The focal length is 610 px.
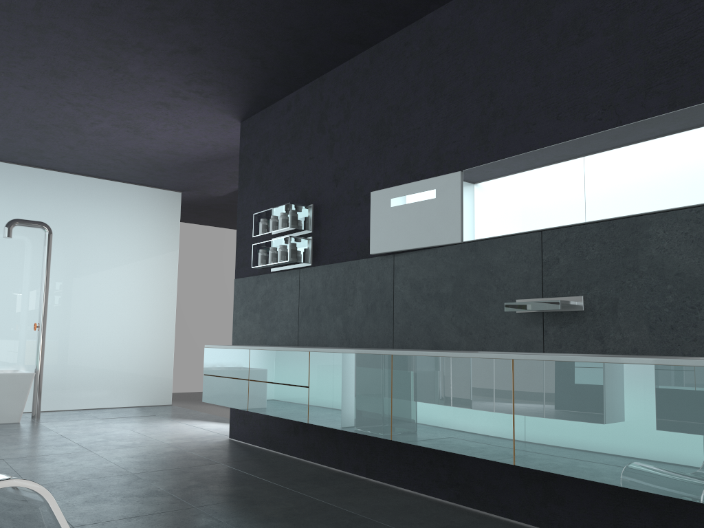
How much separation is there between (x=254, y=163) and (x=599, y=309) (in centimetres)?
465

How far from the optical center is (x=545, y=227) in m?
3.86

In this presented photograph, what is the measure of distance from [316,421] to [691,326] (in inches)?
99.6

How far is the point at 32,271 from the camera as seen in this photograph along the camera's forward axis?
940cm

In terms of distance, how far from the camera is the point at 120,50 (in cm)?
565

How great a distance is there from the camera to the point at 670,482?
2475 millimetres

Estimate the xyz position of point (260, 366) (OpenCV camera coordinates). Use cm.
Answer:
(-77, 76, 515)

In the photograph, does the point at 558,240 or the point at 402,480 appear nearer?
the point at 558,240

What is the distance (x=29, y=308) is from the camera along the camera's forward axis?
9.33 meters

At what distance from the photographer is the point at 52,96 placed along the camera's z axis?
6.75 meters

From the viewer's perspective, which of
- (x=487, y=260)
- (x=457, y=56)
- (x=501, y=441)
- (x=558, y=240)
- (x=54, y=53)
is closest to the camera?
(x=501, y=441)

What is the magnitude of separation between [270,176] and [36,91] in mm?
2676

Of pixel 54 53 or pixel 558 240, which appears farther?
pixel 54 53

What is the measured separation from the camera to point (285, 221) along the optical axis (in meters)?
6.11

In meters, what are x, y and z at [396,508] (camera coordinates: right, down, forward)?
(0.31, 1.59, 4.19)

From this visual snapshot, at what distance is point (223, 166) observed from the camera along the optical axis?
9.33 m

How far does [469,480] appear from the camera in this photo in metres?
4.23

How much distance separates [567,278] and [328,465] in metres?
2.90

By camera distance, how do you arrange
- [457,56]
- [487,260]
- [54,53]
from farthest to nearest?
[54,53]
[457,56]
[487,260]

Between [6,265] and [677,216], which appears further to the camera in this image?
[6,265]

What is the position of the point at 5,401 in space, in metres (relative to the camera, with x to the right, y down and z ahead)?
(-4.56, 1.63, 8.02)

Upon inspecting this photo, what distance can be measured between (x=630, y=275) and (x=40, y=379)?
8103 mm

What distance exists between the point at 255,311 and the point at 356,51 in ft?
9.63
